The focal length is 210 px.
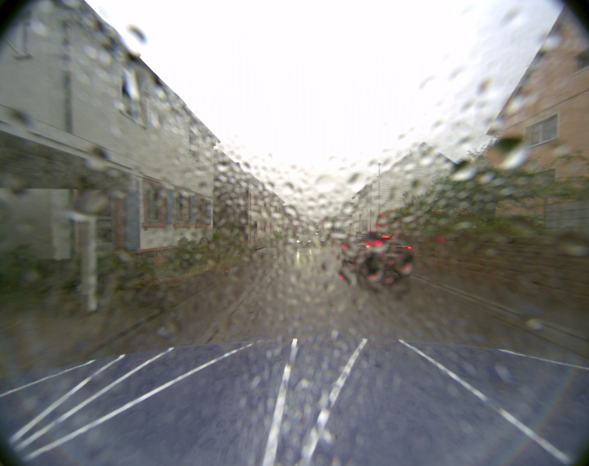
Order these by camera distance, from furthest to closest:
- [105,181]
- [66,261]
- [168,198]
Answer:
[168,198], [66,261], [105,181]

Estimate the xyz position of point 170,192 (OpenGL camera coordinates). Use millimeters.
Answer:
(-5026, 1700, -8319)

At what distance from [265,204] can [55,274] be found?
2079 cm

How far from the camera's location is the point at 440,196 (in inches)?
393

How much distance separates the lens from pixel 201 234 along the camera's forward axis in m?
11.0

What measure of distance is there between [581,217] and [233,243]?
11861 mm

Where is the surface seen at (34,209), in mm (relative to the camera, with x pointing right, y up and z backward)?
(-5584, 551, -4423)

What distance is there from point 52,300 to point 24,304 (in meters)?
0.40

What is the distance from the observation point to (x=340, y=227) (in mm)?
49561

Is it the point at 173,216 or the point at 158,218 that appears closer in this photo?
the point at 158,218

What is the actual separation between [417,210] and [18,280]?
61.2 ft

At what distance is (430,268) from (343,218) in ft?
135

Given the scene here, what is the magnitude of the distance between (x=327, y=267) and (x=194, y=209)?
7.11m

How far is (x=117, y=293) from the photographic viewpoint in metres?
4.78

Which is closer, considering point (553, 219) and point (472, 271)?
point (553, 219)

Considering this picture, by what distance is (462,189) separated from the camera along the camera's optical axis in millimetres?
8901

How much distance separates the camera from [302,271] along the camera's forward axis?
9.06 meters

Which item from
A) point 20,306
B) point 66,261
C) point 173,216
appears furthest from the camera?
point 173,216

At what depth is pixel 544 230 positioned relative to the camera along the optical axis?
211 inches

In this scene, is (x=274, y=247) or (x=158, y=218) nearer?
(x=158, y=218)

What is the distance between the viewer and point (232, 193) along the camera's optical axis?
18374mm

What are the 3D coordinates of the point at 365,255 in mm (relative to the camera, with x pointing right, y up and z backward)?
(2173, -634, -6417)

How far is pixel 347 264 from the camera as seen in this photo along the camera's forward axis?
29.5 ft
